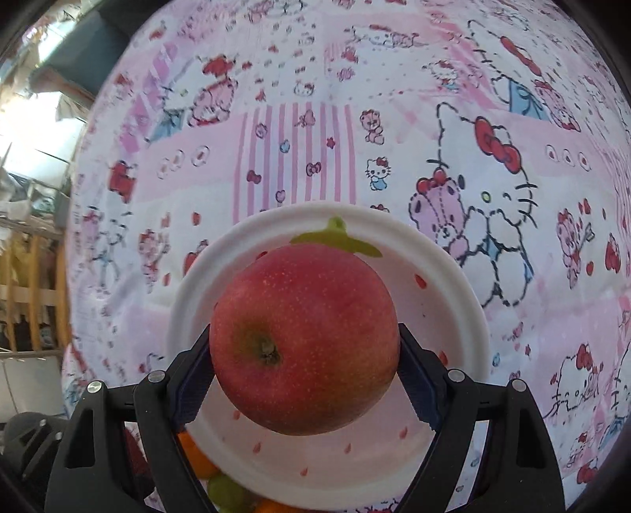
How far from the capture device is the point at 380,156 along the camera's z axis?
0.452 ft

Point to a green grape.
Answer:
[227, 490]

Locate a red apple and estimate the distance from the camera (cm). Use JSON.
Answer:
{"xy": [303, 342], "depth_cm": 7.3}

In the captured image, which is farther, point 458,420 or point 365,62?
point 365,62

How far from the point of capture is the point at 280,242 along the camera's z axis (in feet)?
0.463

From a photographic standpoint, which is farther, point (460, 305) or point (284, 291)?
point (460, 305)

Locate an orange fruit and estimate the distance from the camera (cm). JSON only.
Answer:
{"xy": [200, 458], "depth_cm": 11.8}

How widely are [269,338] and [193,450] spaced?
0.137 meters

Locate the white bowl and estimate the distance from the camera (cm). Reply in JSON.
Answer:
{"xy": [452, 285], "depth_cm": 10.9}

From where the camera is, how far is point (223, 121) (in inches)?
6.42

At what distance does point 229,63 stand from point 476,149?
9.32 inches

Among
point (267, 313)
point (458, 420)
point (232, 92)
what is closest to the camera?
point (458, 420)

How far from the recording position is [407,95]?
5.22 inches

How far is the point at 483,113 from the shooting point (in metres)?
0.115

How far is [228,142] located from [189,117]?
0.208 feet

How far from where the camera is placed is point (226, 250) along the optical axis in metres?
0.144

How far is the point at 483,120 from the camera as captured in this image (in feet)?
0.380

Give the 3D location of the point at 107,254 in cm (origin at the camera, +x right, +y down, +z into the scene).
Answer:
(-19.5, -0.8, 18.0)

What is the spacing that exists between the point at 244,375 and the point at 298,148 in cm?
13.7

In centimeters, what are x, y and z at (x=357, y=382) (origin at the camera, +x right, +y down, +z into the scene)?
(1.7, 4.0, 7.3)

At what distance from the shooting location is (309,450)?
13.1 centimetres
